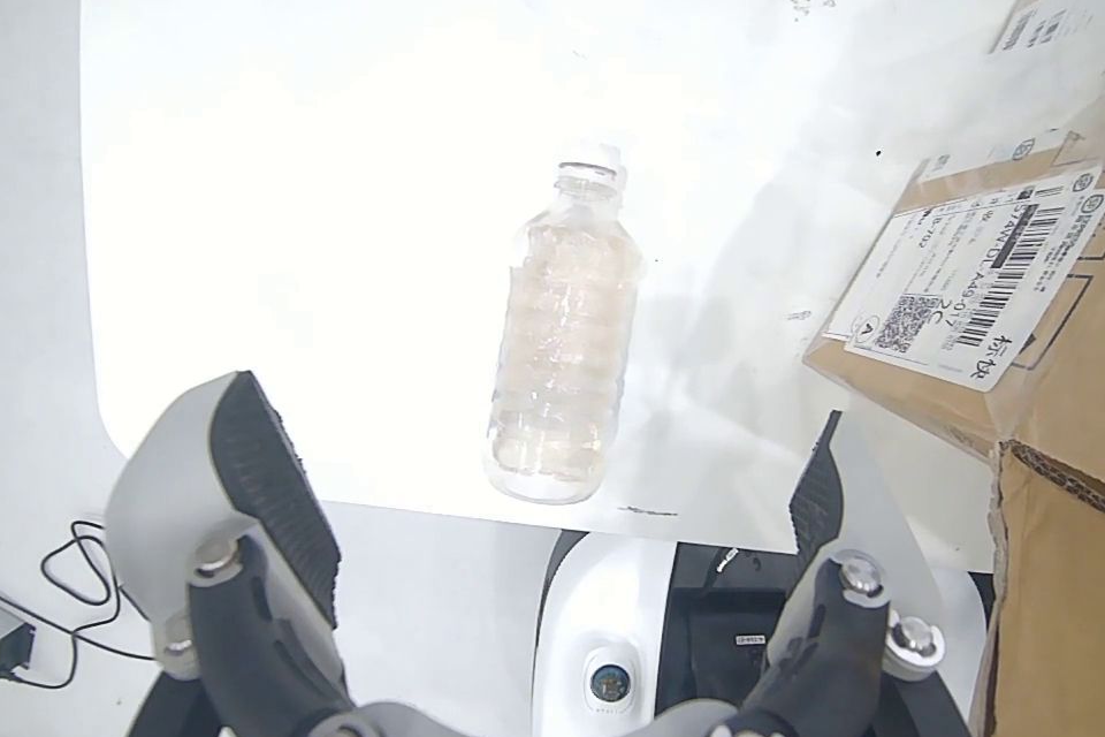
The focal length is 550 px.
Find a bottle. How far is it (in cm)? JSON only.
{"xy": [559, 331], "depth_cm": 27.1}
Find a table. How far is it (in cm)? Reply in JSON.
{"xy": [318, 7], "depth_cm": 29.1}
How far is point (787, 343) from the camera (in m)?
0.317
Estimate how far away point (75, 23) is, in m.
0.881
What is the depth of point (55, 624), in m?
1.112
